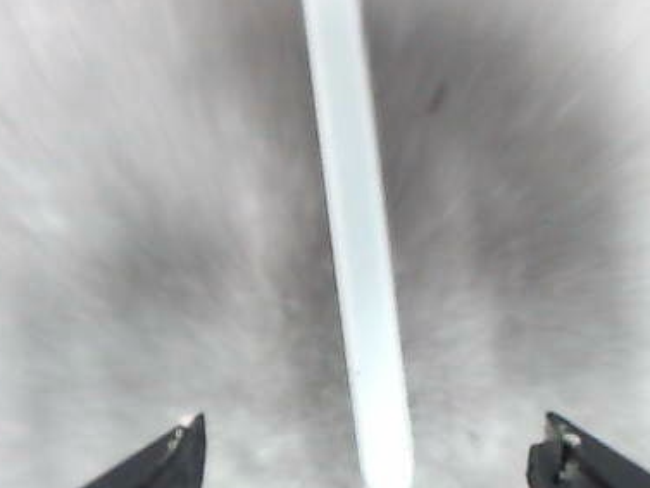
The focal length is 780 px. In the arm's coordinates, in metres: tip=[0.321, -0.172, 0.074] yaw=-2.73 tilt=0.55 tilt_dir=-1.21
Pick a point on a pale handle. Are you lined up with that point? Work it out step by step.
Pale handle: pixel (357, 214)
Where the gripper would land: (368, 441)
Offset right in the picture: about -0.003 m
Offset up in the picture: about 0.057 m
Picture right, in the arm's axes = (cos(yaw), sin(yaw)) = (cos(-2.73), sin(-2.73)) = (-0.916, -0.400)
Picture up, in the arm's axes = (-sin(yaw), cos(yaw)) = (0.400, -0.916)
Move = offset right * picture right + offset up * picture up = -0.003 * (-0.916, -0.400) + 0.057 * (0.400, -0.916) = (0.026, -0.051) m
Target = tip + move = (0.321, -0.172) + (0.026, -0.051) = (0.347, -0.223) m
Distance to move = sqrt(0.026^2 + (-0.051)^2) = 0.057 m
Lined up (within 0.02 m)? 0.057 >= 0.02, so no
